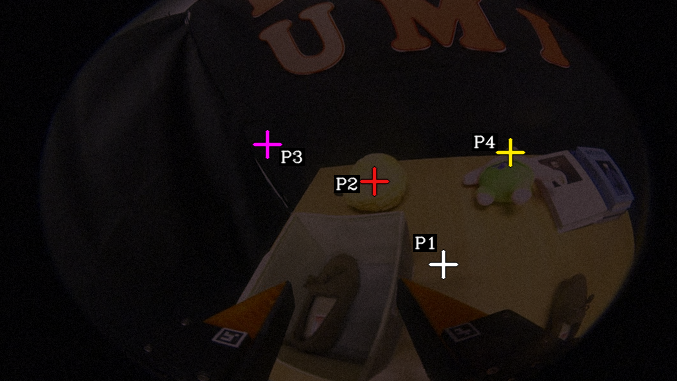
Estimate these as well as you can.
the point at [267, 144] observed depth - 86.6cm.
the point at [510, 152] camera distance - 42.5cm.
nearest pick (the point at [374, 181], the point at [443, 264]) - The point at [443, 264].
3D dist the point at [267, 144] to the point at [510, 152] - 90.5cm.
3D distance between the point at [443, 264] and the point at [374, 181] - 25.1cm.
